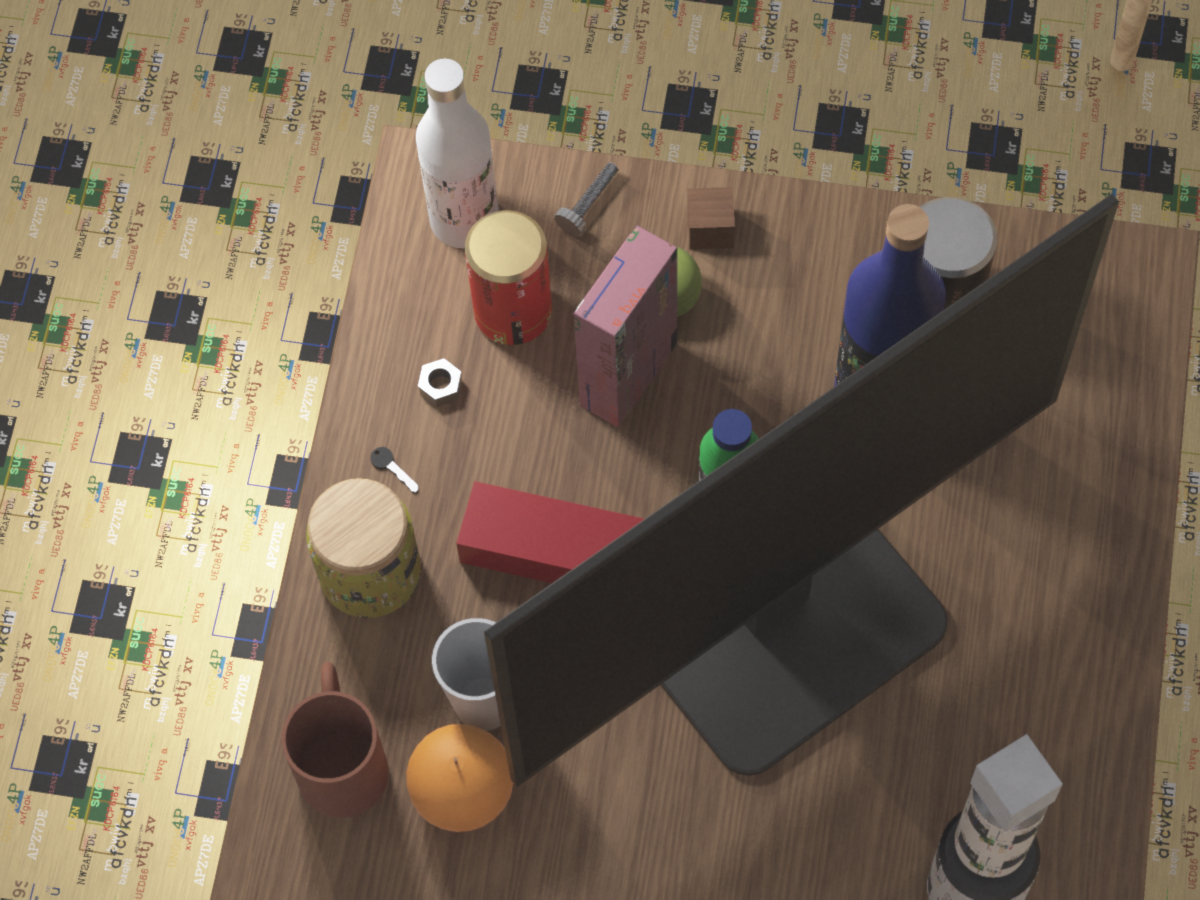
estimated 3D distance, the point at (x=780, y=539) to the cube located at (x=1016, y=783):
0.26 m.
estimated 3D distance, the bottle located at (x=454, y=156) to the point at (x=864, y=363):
0.37 m.
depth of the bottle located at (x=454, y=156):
2.17 m.
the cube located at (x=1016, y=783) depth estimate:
1.81 m.
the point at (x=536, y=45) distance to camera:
3.23 m.
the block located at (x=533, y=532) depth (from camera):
2.16 m.
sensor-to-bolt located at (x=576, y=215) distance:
2.29 m.
